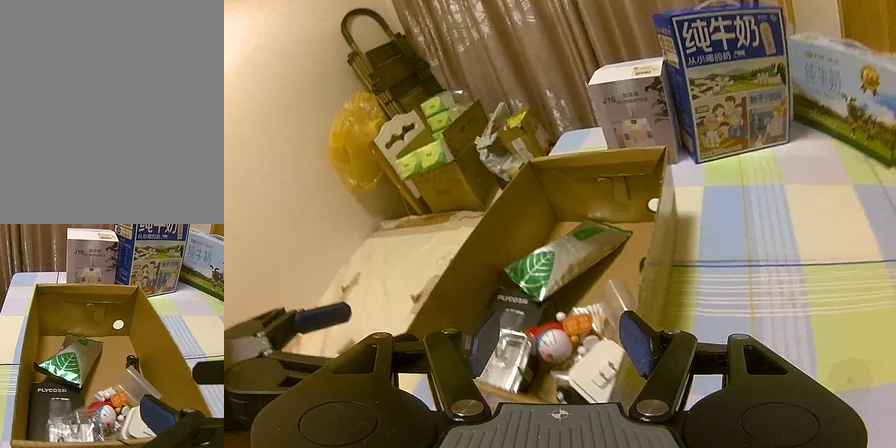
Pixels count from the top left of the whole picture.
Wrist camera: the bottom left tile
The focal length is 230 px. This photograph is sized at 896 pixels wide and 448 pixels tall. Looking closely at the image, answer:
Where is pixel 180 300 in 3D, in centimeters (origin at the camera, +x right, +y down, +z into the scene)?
(23.2, -11.6, 74.5)

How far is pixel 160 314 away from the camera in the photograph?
0.654m

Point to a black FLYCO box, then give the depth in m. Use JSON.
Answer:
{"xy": [46, 407], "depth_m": 0.309}

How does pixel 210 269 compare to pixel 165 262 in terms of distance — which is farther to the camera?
pixel 210 269

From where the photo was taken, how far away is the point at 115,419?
1.050 ft

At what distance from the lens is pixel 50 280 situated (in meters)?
0.733

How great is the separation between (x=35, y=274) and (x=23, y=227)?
83.6 centimetres

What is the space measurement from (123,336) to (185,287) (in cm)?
43.6

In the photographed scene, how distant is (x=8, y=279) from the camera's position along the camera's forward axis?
159.3cm

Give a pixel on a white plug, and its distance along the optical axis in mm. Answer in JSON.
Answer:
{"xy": [133, 423], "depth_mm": 317}

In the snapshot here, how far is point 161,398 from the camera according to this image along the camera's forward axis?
14.32 inches

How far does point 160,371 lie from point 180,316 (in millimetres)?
340

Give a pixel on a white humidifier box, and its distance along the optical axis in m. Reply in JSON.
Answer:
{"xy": [91, 255], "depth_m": 0.578}

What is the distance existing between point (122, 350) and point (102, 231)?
346 millimetres

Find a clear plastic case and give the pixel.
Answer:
[71, 426]

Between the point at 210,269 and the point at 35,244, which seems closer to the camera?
the point at 210,269

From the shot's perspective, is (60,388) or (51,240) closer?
(60,388)

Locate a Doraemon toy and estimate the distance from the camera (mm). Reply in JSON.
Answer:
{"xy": [107, 413], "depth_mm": 307}

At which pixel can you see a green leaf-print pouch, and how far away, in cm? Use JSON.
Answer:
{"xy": [68, 364], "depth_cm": 36.5}

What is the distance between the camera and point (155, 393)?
0.356 meters

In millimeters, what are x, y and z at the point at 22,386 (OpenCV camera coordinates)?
(-107, 61, 261)

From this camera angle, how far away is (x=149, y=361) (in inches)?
16.67

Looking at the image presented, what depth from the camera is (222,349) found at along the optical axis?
1.865 ft
